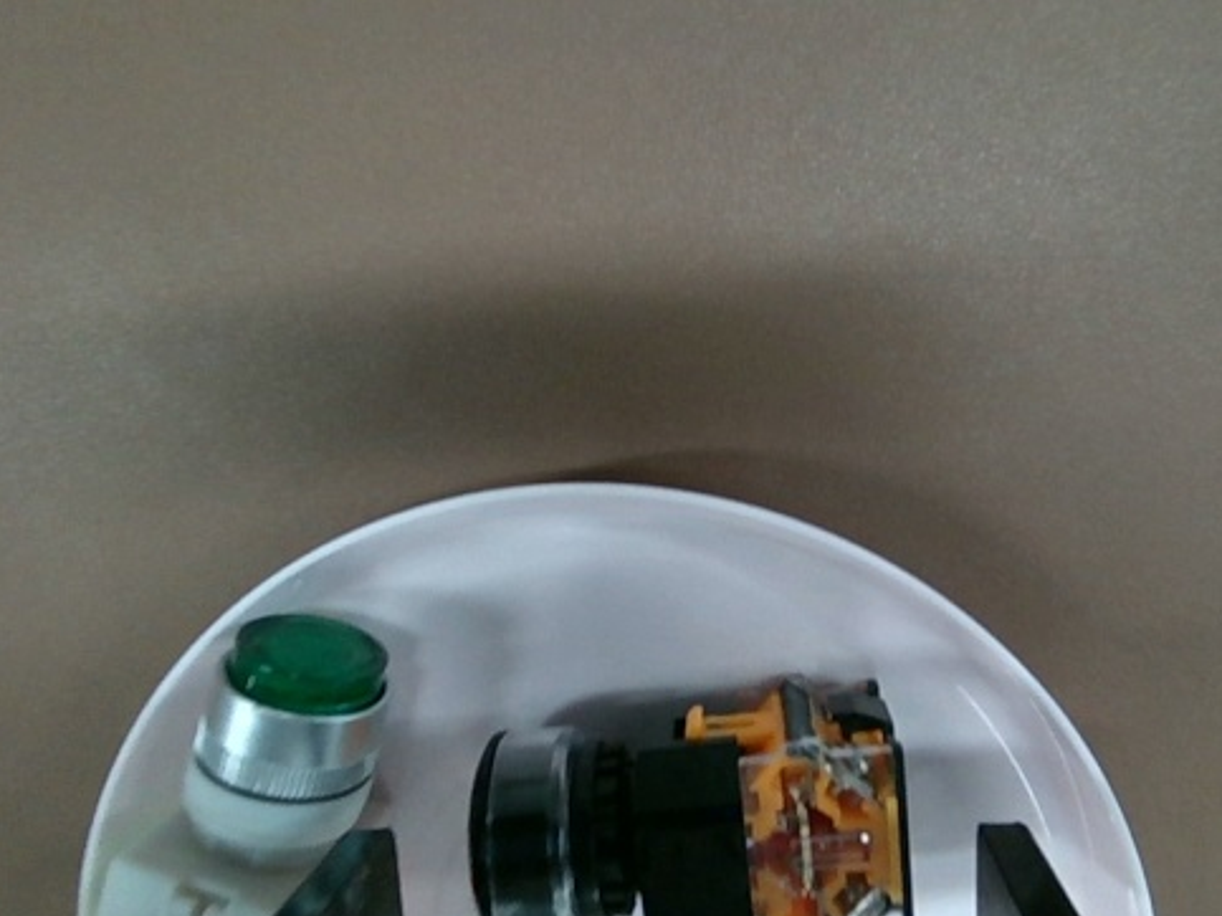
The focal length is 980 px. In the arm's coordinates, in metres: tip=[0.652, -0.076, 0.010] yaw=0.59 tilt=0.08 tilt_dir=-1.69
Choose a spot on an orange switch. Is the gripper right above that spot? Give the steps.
Orange switch: at (699, 821)
Where the gripper would land: (687, 843)
Offset right in the picture ~ 0.004 m
Offset up in the picture ~ 0.011 m
Picture right, in the arm's axes = (cos(yaw), sin(yaw)) = (cos(0.59), sin(0.59)) = (0.831, 0.556)
Picture up, in the arm's axes = (-sin(yaw), cos(yaw)) = (-0.556, 0.831)
Move = offset right * picture right + offset up * picture up = 0.004 * (0.831, 0.556) + 0.011 * (-0.556, 0.831) = (-0.003, 0.011) m
Goal = tip + move = (0.652, -0.076) + (-0.003, 0.011) = (0.649, -0.065) m
Distance to move = sqrt((-0.003)**2 + 0.011**2) = 0.011 m
Lined up (within 0.02 m)? 0.011 < 0.02, so yes
